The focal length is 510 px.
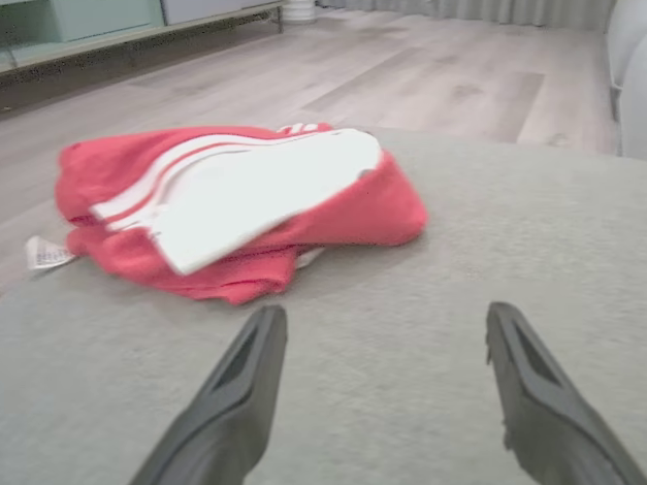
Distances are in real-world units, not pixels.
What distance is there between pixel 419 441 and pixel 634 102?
3.860 ft

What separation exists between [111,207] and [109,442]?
130 mm

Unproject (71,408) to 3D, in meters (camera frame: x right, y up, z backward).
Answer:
(-0.097, -0.065, -0.203)

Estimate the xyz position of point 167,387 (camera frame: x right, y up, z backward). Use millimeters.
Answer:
(-61, -58, -204)

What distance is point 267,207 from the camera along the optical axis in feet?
0.816

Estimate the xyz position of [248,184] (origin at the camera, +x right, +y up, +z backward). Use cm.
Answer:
(-3.8, 3.0, -27.0)

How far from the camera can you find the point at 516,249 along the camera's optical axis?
259 mm

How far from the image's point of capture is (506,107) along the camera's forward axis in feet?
5.695

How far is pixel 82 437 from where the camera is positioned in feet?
0.627

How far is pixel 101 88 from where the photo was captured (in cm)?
199.0

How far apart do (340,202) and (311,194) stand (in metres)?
0.016

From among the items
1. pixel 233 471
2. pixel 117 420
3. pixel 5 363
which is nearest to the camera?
pixel 233 471

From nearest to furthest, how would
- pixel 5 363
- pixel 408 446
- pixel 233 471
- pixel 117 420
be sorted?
pixel 233 471, pixel 408 446, pixel 117 420, pixel 5 363

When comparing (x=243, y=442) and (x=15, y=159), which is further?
(x=15, y=159)

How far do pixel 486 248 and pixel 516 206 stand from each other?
0.183 ft

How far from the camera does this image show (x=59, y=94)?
192.1cm

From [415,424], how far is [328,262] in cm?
10.8

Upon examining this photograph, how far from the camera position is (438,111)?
170.3 cm

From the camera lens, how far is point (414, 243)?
272 millimetres

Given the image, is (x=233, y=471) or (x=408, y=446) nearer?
(x=233, y=471)

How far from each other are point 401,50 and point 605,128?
1268 millimetres

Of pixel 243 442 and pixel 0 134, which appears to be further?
pixel 0 134

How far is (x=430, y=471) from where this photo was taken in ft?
0.527
